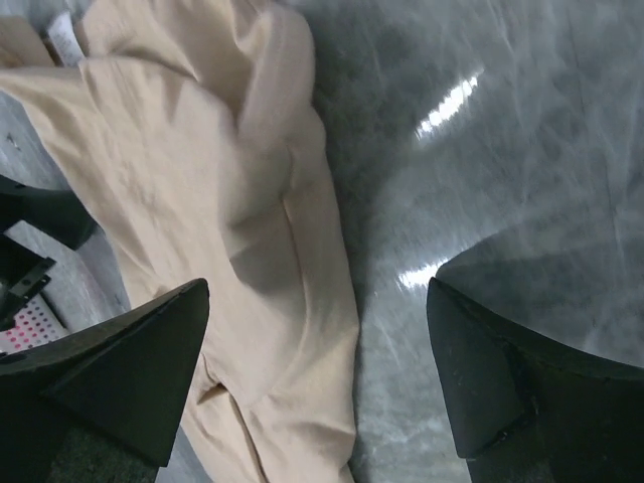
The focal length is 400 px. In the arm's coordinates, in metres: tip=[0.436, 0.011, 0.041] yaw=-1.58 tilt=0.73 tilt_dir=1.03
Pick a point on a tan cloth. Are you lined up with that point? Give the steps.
Tan cloth: pixel (184, 133)
Going straight down, the gripper lands at: (315, 288)
Offset right in the picture: about -0.077 m
Offset up in the picture: about 0.044 m
Picture right, in the arm's axes = (cos(yaw), sin(yaw)) = (cos(-1.58), sin(-1.58)) = (-0.009, -1.000)
Picture up, in the arm's axes = (-sin(yaw), cos(yaw)) = (1.000, -0.009)
Move = offset right * picture right + offset up * picture up = -0.077 * (-0.009, -1.000) + 0.044 * (1.000, -0.009) = (0.045, 0.077) m
Target = tip + move = (0.436, 0.011) + (0.045, 0.077) = (0.481, 0.088) m
Distance to move = sqrt(0.045^2 + 0.077^2) = 0.089 m
Lined up (within 0.02 m)? 0.089 >= 0.02, so no
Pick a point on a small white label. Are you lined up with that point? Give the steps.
Small white label: pixel (61, 29)
Going straight down, the gripper lands at: (315, 288)
Offset right in the picture: about -0.205 m
Offset up in the picture: about 0.081 m
Picture right, in the arm's axes = (cos(yaw), sin(yaw)) = (cos(-1.58), sin(-1.58)) = (-0.009, -1.000)
Picture up, in the arm's axes = (-sin(yaw), cos(yaw)) = (1.000, -0.009)
Move = offset right * picture right + offset up * picture up = -0.205 * (-0.009, -1.000) + 0.081 * (1.000, -0.009) = (0.083, 0.204) m
Target = tip + move = (0.436, 0.011) + (0.083, 0.204) = (0.519, 0.215) m
Distance to move = sqrt(0.083^2 + 0.204^2) = 0.220 m
Lined up (within 0.02 m)? 0.220 >= 0.02, so no
